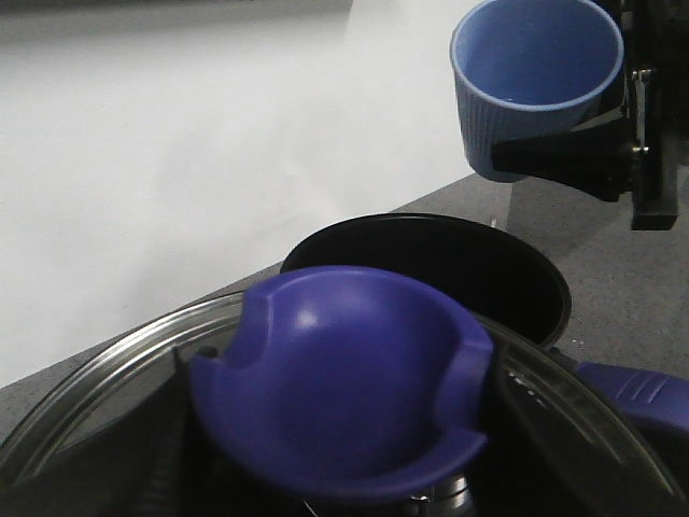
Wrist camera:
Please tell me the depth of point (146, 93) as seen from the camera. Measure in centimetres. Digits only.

42.5

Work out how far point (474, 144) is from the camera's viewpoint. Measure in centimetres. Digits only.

32.6

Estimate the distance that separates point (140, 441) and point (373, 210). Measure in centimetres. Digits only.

59.0

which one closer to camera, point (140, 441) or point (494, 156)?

point (140, 441)

